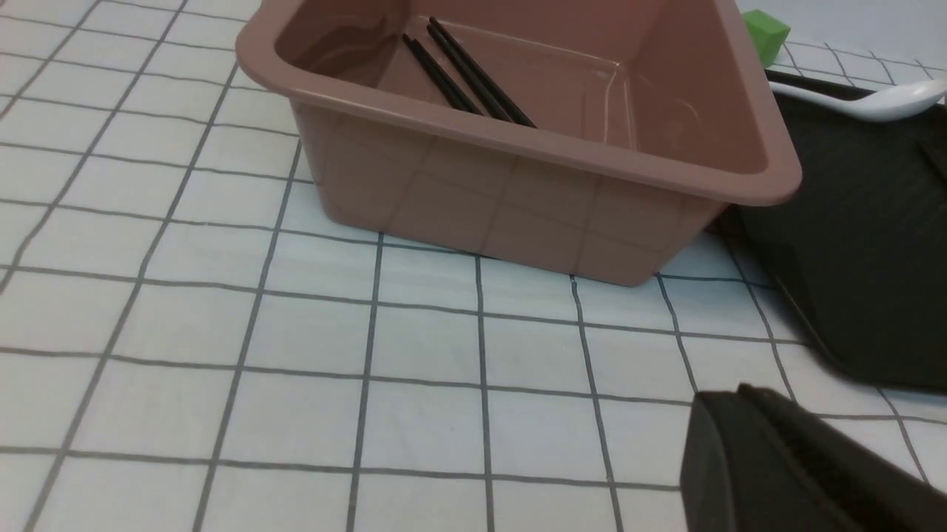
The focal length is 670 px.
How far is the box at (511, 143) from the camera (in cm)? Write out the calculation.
Real size ≈ 20.3 cm
Edges: (302, 143), (792, 143)
Size in pixels = 792 - 302 = 490 px
Depth = focal length * real size / size in pixels = 670 * 20.3 / 490 = 27.8 cm
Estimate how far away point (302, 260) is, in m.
0.30
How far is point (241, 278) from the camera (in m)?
0.29
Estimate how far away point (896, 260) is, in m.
0.38
